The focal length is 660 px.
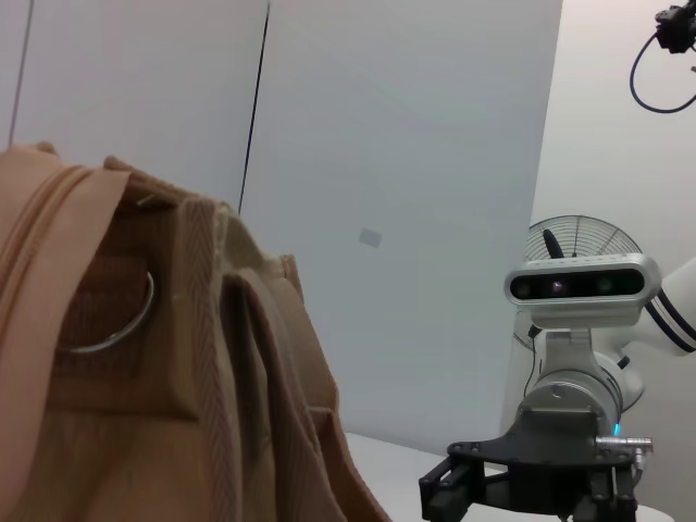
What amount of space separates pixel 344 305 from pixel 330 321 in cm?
3.1

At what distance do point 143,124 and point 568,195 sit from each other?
1.47 metres

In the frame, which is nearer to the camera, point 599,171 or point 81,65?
point 81,65

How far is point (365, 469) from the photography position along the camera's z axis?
76.8cm

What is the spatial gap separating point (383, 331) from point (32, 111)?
0.50 meters

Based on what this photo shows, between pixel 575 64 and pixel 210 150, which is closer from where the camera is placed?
pixel 210 150

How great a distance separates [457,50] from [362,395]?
1.557ft

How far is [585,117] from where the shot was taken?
190.6 cm

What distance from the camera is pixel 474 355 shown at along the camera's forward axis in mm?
855

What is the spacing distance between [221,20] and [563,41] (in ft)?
4.52

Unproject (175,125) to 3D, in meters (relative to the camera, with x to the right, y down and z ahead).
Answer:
(-0.196, -0.164, 0.789)

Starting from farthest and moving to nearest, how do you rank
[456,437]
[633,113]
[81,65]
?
[633,113] → [456,437] → [81,65]

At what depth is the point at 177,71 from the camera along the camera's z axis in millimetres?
779

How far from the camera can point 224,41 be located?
86.4 cm

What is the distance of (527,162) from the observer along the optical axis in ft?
2.75

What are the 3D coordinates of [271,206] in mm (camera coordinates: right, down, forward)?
(-100, -83, 952)

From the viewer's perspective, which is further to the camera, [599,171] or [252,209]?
[599,171]

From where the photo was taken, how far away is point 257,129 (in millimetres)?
961

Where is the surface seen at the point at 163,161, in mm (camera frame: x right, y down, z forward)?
(-207, -120, 779)

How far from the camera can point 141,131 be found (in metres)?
0.73

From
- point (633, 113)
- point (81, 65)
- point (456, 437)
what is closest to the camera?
point (81, 65)

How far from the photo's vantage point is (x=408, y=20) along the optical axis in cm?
89.0

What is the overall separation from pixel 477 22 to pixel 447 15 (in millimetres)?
41
